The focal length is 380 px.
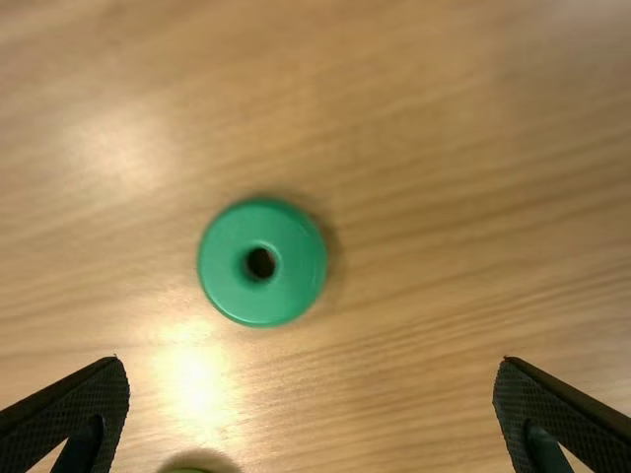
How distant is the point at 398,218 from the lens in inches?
7.08

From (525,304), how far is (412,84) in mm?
115

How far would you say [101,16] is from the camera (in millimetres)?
188

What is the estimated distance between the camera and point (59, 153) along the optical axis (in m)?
0.193

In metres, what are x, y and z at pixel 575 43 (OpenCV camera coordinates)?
(0.120, -0.088, 0.171)

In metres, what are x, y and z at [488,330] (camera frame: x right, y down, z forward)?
(0.084, 0.043, 0.178)

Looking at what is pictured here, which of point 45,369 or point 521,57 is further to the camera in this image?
point 45,369

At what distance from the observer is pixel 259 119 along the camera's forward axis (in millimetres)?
184

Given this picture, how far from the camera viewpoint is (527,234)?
6.90 inches

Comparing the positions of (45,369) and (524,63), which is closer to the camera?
(524,63)

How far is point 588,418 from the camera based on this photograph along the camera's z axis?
0.063 m

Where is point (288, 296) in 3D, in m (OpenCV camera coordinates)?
(-0.009, 0.025, 0.165)

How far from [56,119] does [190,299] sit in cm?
11.4

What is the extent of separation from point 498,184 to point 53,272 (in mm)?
224

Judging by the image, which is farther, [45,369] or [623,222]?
[45,369]

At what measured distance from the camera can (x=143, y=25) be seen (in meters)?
0.187

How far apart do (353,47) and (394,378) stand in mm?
158

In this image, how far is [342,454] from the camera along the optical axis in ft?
0.610

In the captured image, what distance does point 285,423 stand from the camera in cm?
18.8

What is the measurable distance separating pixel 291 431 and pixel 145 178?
0.474 ft

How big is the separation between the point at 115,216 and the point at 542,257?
0.677 feet
